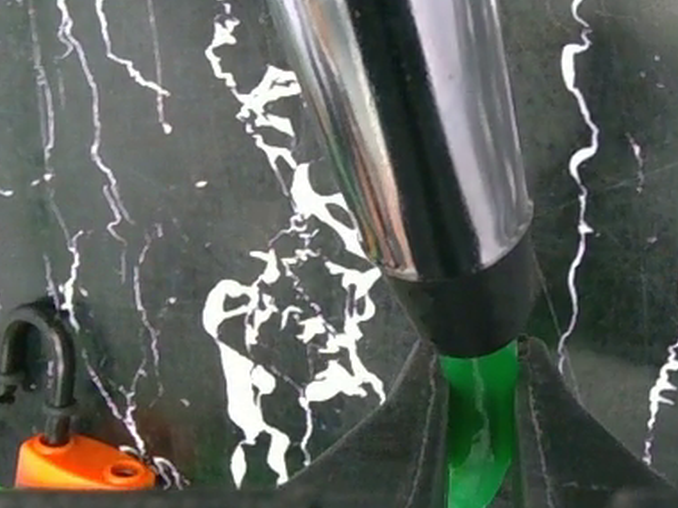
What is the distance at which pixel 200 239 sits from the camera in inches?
9.17

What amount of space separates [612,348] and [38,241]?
179mm

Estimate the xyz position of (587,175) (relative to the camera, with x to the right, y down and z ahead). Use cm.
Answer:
(5.8, -1.9, 17.5)

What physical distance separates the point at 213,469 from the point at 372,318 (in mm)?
82

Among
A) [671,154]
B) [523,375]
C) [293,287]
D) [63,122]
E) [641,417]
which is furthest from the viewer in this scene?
[63,122]

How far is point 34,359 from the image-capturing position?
279mm

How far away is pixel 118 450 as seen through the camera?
27.3cm

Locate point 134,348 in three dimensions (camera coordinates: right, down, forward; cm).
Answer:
(-6.1, 2.9, 25.7)

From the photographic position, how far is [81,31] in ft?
0.758

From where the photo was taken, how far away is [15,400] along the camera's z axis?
28.9 centimetres

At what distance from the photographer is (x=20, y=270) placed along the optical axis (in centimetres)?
26.9

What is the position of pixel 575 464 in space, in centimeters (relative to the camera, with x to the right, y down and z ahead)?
(2.6, 2.3, 8.2)

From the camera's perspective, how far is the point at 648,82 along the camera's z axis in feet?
0.534

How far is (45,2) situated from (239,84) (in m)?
0.064

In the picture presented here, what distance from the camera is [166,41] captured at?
0.219m

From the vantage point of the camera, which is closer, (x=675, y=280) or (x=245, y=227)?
(x=675, y=280)

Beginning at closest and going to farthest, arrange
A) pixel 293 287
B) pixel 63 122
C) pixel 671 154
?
pixel 671 154
pixel 293 287
pixel 63 122

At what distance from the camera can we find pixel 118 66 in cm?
22.9

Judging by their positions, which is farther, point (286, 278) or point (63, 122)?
point (63, 122)

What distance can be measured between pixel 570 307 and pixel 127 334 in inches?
5.52

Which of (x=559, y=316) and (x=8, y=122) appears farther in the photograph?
(x=8, y=122)

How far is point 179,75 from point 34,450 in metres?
0.129

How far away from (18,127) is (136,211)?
4.5cm
